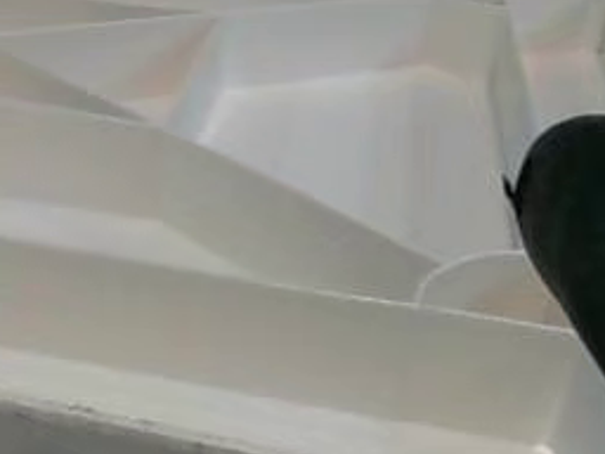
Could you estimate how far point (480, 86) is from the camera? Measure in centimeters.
36.0 cm, roughly.
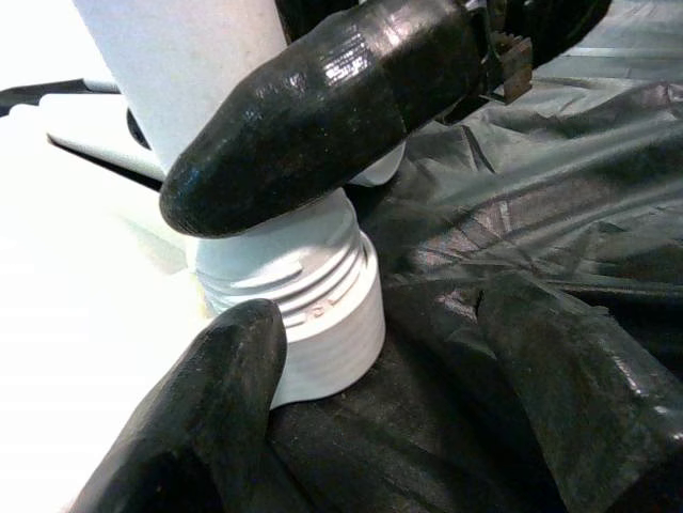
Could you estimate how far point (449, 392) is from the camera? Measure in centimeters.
12.6 cm, roughly.
